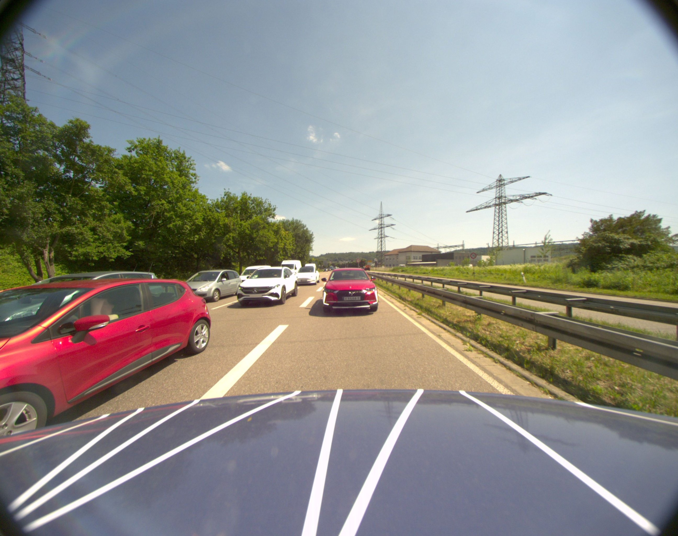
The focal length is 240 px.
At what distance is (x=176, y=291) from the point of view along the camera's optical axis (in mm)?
4320

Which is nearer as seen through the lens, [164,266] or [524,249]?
[164,266]

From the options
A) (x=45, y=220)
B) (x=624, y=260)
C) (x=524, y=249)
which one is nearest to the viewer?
(x=45, y=220)

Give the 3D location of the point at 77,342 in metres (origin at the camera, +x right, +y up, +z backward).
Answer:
(-2.59, -0.71, -2.34)

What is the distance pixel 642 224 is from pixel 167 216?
1750 inches

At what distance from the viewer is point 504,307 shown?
8745 mm

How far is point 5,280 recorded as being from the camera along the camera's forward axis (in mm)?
13865

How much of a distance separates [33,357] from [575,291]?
23.0 meters

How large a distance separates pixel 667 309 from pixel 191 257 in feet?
155

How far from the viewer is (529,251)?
3653 cm

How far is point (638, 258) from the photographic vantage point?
67.7 ft

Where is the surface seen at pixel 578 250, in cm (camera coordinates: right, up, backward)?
(2673, 232, -2676)

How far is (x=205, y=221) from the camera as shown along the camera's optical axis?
26.3 meters

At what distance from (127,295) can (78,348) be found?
103 cm

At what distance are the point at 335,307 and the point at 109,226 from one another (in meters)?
12.5

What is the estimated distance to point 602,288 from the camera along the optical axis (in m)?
15.3

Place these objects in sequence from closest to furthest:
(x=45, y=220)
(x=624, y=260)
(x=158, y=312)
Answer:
(x=158, y=312) < (x=45, y=220) < (x=624, y=260)

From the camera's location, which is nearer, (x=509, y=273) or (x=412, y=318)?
(x=412, y=318)

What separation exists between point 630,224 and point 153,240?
158 feet

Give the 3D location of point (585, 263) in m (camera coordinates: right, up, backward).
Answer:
(23.45, 0.70, -22.76)

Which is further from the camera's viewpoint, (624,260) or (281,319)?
(624,260)

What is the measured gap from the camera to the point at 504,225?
5854 centimetres

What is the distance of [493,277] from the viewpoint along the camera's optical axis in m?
28.4
